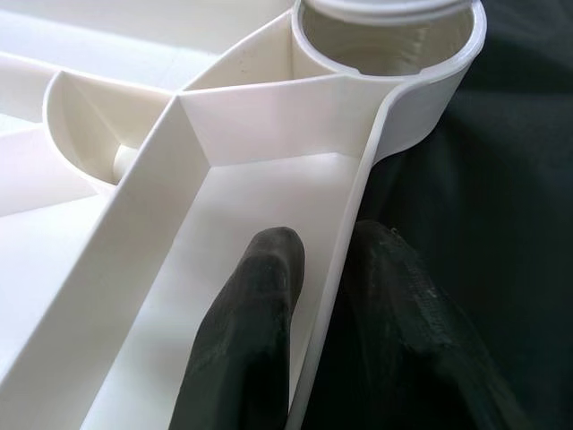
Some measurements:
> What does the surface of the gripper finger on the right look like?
It looks worn, with scuffs and pale flecks along it.
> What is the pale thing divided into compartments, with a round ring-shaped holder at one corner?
A plastic organiser tray
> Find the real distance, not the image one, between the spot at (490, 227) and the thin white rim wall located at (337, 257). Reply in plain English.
It comes to 7.2 cm.
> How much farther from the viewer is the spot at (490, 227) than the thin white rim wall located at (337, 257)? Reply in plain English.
By about 4.5 cm.
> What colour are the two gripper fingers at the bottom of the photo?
They are black.
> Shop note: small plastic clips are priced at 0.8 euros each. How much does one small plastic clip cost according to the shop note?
0.8 euros
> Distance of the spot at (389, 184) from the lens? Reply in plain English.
The depth is 13.4 cm.
